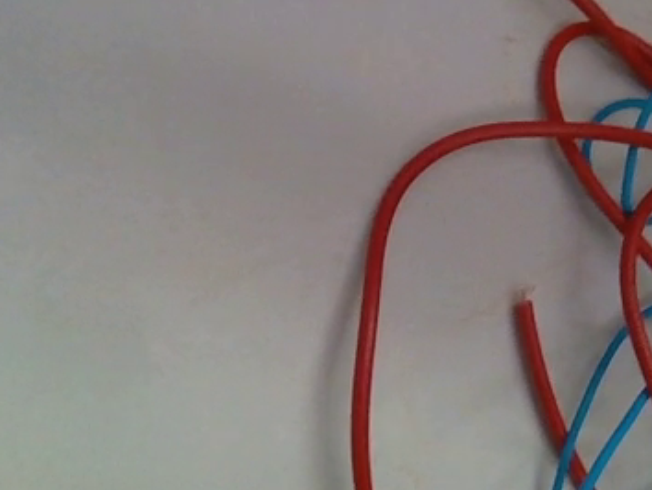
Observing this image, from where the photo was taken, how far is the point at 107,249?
118 millimetres

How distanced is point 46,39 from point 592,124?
0.100m

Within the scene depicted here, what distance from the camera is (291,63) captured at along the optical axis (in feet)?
0.439

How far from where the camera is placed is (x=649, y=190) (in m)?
0.158

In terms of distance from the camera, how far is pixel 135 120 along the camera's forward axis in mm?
123

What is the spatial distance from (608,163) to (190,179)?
9.1 cm

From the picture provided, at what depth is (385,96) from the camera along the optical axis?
0.140m

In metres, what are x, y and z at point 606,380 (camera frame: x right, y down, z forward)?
(0.059, 0.028, 0.147)

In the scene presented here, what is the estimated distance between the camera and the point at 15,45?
118mm

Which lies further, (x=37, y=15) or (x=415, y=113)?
(x=415, y=113)

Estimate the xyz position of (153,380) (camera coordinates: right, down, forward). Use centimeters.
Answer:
(-2.7, 2.2, 11.7)

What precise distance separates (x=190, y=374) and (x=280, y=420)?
17 mm

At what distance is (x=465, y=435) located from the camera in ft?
0.440

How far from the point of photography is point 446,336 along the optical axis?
0.446 feet

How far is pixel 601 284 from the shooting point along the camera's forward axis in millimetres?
151

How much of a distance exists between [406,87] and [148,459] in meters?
0.082

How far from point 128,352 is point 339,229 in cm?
4.2

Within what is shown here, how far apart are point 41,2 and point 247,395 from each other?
7.0cm

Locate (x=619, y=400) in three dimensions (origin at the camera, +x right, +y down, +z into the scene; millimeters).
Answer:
(63, 33, 148)

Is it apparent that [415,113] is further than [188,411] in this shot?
Yes
